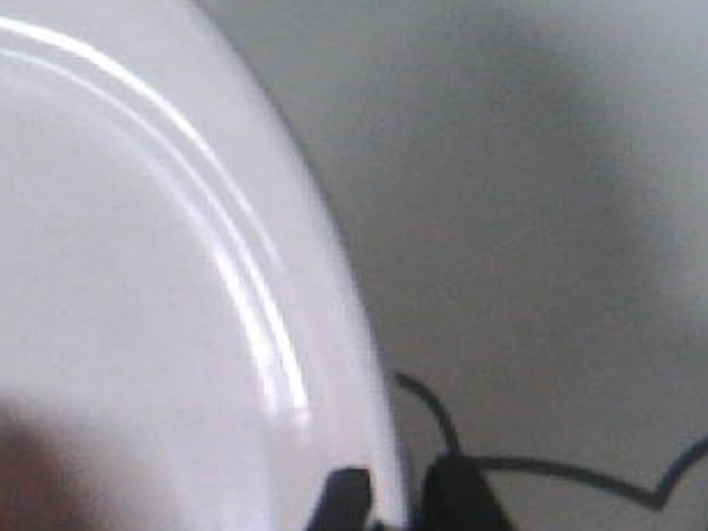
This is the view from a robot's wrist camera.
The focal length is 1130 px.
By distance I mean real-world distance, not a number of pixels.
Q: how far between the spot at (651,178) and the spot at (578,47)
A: approx. 2.9cm
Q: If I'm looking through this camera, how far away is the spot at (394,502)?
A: approx. 10.3cm
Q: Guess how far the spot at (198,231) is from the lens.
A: approx. 15.0cm
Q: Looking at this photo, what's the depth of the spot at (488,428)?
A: approx. 19.4cm
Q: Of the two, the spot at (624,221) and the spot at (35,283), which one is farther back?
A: the spot at (624,221)
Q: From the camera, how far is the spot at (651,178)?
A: approx. 18.9cm
